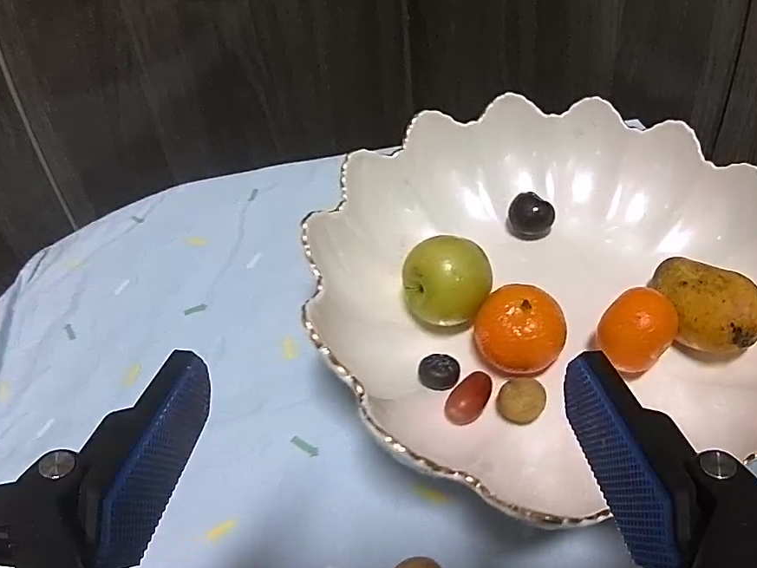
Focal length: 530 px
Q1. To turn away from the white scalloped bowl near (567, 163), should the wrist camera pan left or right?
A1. left

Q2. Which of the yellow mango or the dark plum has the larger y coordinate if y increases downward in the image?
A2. the yellow mango

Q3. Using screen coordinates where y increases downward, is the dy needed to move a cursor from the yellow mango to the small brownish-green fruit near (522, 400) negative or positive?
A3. positive

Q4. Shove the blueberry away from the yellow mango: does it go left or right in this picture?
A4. left

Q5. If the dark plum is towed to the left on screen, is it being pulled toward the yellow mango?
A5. no

